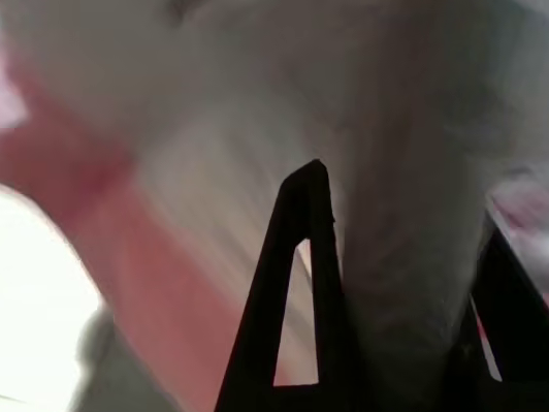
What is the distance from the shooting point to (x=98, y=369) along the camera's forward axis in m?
0.427

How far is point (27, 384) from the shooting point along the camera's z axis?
0.429 meters

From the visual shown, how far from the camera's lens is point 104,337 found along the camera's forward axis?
0.422 meters

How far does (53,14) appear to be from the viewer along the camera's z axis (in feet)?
0.682

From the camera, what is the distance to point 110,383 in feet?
1.408

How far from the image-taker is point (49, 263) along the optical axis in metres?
0.404

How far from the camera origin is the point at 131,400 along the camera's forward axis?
0.431 metres
